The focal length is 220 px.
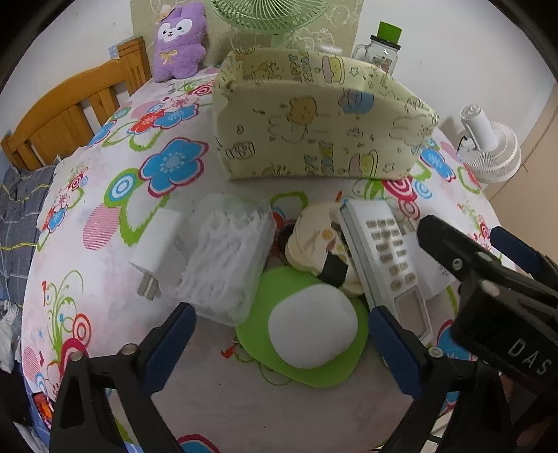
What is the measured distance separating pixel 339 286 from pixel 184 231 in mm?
113

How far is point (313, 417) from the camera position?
111mm

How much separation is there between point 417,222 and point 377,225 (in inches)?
3.72

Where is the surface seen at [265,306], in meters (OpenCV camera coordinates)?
(-0.011, 0.042, 0.140)

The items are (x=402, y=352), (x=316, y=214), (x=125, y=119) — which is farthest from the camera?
(x=125, y=119)

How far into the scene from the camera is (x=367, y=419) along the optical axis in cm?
10.9

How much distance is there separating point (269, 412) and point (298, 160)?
0.199m

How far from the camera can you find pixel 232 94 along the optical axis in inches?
4.37

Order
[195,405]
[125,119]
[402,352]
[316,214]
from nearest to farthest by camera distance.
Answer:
[402,352], [195,405], [316,214], [125,119]

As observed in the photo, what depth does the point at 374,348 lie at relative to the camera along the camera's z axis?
5.36 inches

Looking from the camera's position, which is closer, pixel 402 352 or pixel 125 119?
pixel 402 352

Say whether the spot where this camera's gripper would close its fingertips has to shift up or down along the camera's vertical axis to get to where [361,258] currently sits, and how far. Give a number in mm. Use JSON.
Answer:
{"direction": "up", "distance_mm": 25}

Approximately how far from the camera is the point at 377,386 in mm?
122

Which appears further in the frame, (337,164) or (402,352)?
(337,164)

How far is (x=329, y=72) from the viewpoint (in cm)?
21.2

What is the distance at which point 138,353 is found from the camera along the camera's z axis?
6.3 cm

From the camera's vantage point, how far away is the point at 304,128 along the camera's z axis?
0.145 metres

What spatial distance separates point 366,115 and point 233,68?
144mm

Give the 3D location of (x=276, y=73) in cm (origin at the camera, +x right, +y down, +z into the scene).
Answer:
(-0.7, -21.7, 20.9)

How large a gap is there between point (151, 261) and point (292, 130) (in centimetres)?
13.5

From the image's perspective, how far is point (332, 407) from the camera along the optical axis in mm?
115

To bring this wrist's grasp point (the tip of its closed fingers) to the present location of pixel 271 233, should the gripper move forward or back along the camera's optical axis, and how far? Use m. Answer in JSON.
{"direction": "forward", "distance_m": 0.027}

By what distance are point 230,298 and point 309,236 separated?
0.233 feet

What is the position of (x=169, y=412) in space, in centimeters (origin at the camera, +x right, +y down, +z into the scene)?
(-8.0, 12.1, 10.2)

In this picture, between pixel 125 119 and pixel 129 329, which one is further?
pixel 125 119

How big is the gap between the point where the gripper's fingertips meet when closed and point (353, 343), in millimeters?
60

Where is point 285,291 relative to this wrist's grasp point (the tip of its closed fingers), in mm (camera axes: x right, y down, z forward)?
(3, -2, 15)
